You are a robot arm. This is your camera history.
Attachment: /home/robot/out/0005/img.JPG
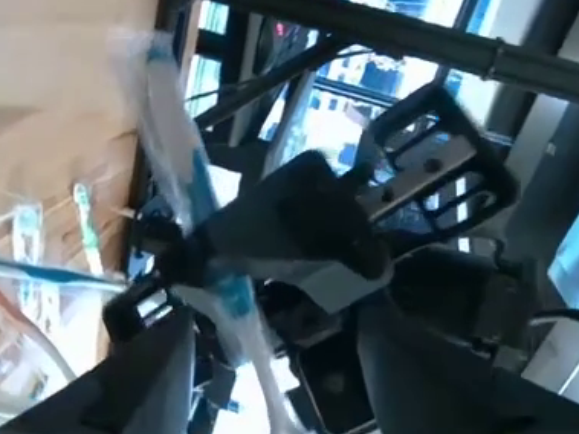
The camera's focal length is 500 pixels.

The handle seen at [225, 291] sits 15 centimetres from the camera.
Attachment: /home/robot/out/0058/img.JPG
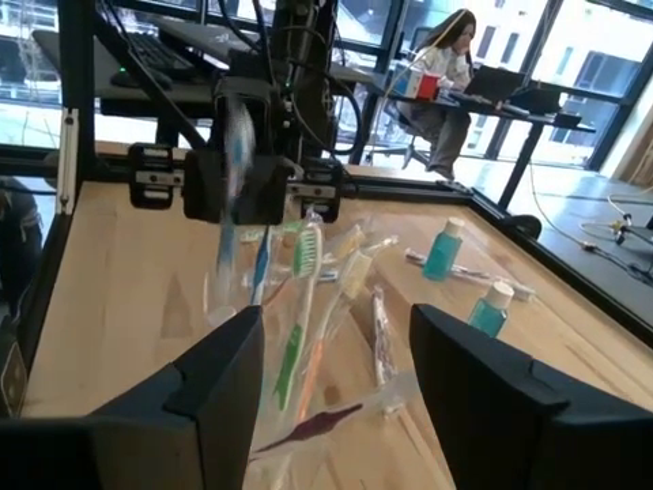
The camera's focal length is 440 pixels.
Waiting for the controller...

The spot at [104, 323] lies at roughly 41 centimetres from the camera.
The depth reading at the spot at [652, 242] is 341 centimetres.
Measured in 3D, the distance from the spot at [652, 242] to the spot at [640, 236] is 10 centimetres.
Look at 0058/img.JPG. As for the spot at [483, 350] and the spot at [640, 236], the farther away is the spot at [640, 236].
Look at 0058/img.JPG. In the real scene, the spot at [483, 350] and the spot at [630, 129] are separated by 612 centimetres, point to point.
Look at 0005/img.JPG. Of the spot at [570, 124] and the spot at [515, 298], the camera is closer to the spot at [515, 298].
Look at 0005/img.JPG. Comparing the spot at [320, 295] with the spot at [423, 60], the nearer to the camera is the spot at [320, 295].
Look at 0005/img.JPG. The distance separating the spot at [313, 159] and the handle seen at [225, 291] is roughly 7 centimetres.
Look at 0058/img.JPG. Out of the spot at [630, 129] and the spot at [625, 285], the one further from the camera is the spot at [630, 129].
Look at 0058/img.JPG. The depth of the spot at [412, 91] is 243 centimetres.
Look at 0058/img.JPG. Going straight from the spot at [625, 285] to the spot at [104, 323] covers 331 centimetres.
